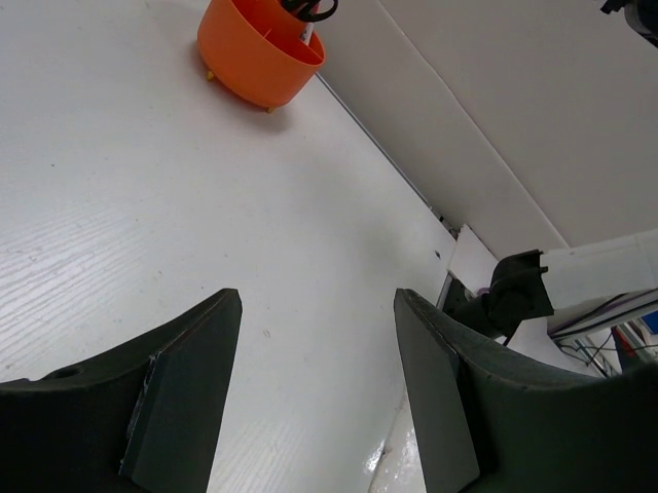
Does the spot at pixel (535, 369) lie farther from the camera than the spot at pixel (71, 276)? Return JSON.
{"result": false}

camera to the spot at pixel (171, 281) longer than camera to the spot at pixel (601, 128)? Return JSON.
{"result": false}

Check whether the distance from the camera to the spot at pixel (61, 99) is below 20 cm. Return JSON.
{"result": false}

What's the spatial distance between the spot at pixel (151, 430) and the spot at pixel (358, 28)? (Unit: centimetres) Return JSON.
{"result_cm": 78.8}

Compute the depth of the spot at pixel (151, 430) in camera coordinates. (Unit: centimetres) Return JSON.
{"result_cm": 7.6}

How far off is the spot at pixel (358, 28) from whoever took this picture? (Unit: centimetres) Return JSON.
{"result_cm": 72.4}

